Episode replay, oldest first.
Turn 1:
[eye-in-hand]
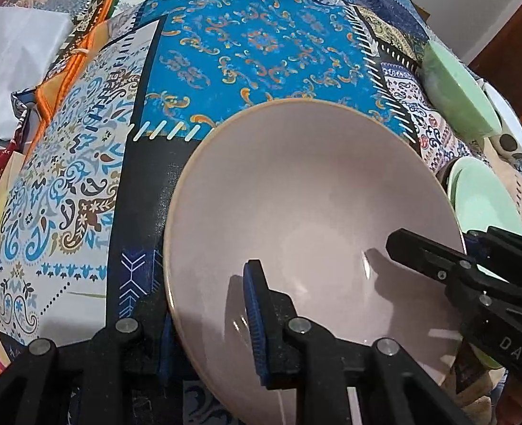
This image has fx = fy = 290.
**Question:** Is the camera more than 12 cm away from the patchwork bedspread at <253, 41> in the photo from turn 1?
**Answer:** Yep.

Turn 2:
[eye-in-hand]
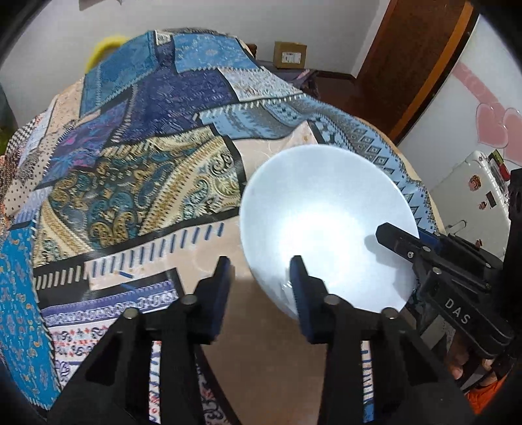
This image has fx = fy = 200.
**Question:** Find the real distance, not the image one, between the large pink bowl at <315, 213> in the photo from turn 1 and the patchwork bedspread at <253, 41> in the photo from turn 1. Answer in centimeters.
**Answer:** 16.2 cm.

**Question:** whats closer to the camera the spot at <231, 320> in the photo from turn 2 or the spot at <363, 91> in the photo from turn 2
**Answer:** The spot at <231, 320> in the photo from turn 2.

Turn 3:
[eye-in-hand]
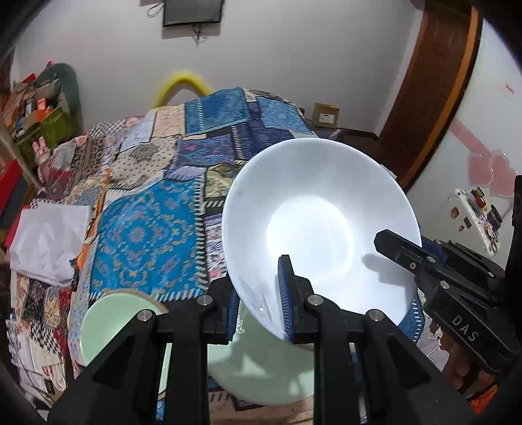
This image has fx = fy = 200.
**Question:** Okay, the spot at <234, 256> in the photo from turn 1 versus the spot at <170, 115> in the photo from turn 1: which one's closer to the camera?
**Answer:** The spot at <234, 256> in the photo from turn 1.

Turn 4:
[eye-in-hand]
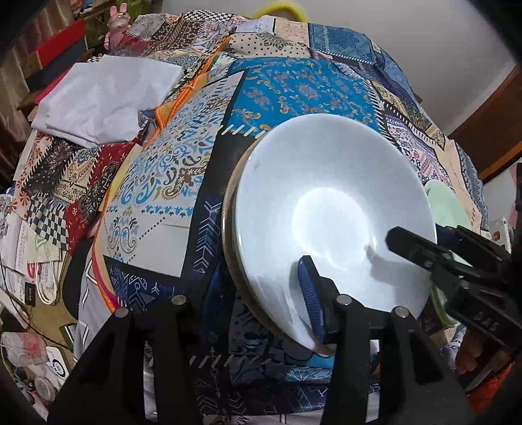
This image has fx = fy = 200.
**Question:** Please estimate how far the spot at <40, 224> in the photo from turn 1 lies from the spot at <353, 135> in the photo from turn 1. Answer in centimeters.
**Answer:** 18.9 cm.

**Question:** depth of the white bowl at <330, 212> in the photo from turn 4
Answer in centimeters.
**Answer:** 14.3 cm.

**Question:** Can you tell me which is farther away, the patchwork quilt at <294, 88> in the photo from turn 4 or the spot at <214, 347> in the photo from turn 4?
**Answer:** The patchwork quilt at <294, 88> in the photo from turn 4.

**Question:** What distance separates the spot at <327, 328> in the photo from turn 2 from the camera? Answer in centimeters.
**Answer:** 6.3 cm.

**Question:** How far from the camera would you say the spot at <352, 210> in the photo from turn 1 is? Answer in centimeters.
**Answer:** 16.6 cm.

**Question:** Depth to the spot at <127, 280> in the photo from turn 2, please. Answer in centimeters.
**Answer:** 12.4 cm.

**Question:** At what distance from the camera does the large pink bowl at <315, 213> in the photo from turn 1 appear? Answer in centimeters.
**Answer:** 16.2 cm.

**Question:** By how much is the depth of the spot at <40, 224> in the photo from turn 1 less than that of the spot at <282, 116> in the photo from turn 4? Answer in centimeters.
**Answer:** 5.5 cm.

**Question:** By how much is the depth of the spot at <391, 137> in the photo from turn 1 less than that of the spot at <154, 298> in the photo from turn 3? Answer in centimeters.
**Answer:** 10.1 cm.

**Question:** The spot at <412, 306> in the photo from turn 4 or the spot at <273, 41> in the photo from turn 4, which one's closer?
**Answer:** The spot at <412, 306> in the photo from turn 4.

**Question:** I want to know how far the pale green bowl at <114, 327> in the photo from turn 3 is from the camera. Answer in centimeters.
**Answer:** 20.0 cm.

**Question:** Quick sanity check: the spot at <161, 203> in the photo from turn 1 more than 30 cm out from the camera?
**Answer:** Nope.

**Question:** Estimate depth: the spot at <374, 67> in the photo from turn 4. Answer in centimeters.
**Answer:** 48.1 cm.

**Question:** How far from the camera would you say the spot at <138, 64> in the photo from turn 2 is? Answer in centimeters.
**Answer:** 31.7 cm.

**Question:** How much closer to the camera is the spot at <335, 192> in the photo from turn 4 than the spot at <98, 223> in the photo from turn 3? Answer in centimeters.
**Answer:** 19.0 cm.

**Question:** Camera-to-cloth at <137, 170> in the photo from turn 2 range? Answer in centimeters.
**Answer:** 15.0 cm.

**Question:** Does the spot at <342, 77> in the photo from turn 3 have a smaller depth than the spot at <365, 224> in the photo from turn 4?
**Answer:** Nope.

